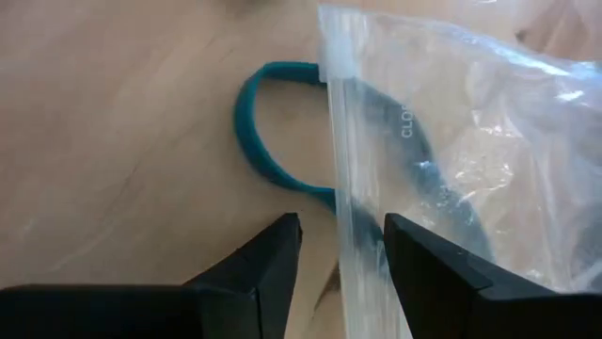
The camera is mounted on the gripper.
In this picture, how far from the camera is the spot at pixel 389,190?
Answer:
Looks like 5.2 inches.
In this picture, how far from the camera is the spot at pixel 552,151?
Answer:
Looks like 7.2 inches.
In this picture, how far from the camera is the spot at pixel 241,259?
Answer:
Looks like 2.7 inches.
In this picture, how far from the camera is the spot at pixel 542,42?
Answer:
Looks like 7.8 inches.
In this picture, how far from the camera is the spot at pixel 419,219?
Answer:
Looks like 5.4 inches.
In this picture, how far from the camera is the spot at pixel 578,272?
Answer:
Looks like 7.1 inches.
